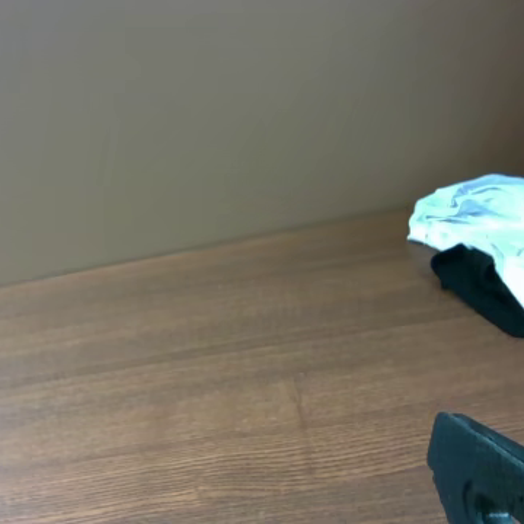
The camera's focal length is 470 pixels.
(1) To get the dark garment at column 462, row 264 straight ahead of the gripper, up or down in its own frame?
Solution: Down.
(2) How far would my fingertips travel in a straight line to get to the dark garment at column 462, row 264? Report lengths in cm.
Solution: 42.6 centimeters.
